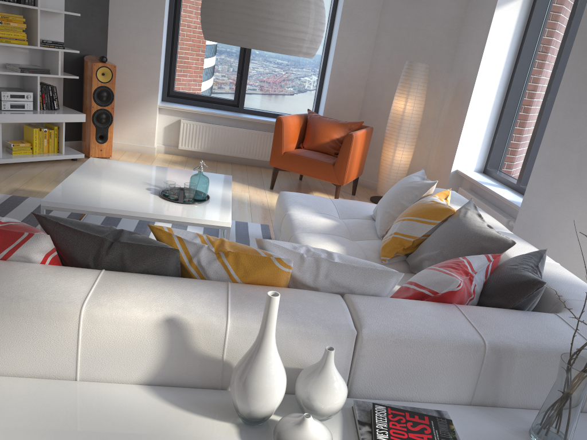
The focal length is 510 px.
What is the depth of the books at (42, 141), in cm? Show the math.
Edge pixels: (42, 125), (44, 153)
Actual span ≈ 27.8 cm
Span in the image = sqrt((44 - 42)^2 + (153 - 125)^2) = 28 px
Depth = focal length * actual span / span in the image = 510 * 27.8 / 28 = 506.4 cm
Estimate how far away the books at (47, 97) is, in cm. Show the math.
Edge pixels: (46, 83), (48, 110)
Actual span ≈ 27.2 cm
Span in the image = sqrt((48 - 46)^2 + (110 - 83)^2) = 27 px
Depth = focal length * actual span / span in the image = 510 * 27.2 / 27 = 513.8 cm
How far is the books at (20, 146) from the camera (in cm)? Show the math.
Edge pixels: (5, 147), (31, 145)
Actual span ≈ 25.2 cm
Span in the image = sqrt((31 - 5)^2 + (147 - 145)^2) = 26 px
Depth = focal length * actual span / span in the image = 510 * 25.2 / 26 = 494.3 cm
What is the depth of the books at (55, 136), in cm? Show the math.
Edge pixels: (47, 122), (57, 152)
Actual span ≈ 32.1 cm
Span in the image = sqrt((57 - 47)^2 + (152 - 122)^2) = 32 px
Depth = focal length * actual span / span in the image = 510 * 32.1 / 32 = 511.6 cm
